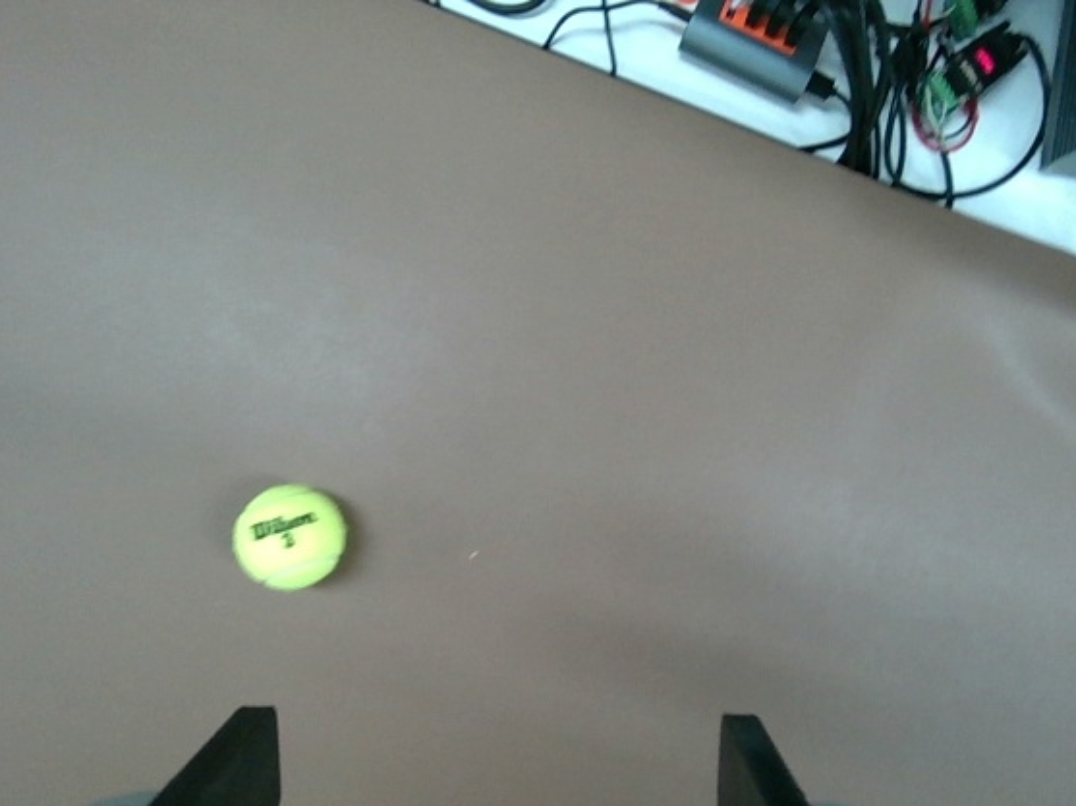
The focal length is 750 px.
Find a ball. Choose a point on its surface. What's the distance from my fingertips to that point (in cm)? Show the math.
Where the fingertips would meet: at (500, 755), depth ≈ 16.4 cm
Ball: at (290, 536), depth ≈ 47.4 cm
Forward = object depth − fingertip depth = 47.4 − 16.4 = 31.0 cm
Right of the fingertips ≈ -15.2 cm
Down from the fingertips ≈ -2.2 cm
Total distance = √(forward² + right² + down²) = √(31.0² + (-15.2)² + (-2.2)²) = 34.6 cm
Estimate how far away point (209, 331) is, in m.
0.52
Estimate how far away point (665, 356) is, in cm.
54.2
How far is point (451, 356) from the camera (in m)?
0.53
